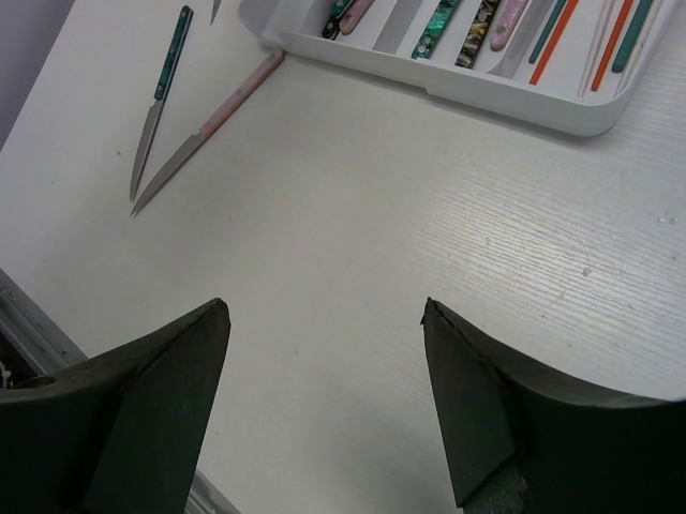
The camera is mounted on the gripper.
Q1. Give me the difference in range between the pink-handled knife at x=219, y=121 and the surface at x=545, y=311, the first being farther.
A1. 15.1 cm

Q2. What's the depth to the surface at x=489, y=224?
A2. 29.9 cm

Q3. Measure the straight-line distance from the matte white table at x=355, y=214 to the teal-handled knife at x=163, y=91.
A3. 29.0 cm

Q4. Say the depth of the matte white table at x=355, y=214.
A4. 34.5 cm

Q5. Is distance camera to the teal-handled knife at x=163, y=91 smaller than 30 cm?
A5. no

Q6. Estimate the camera's range to the surface at x=117, y=287.
A6. 44.6 cm

Q7. The surface at x=95, y=252: how much farther than the surface at x=288, y=164?
A7. 9.1 cm

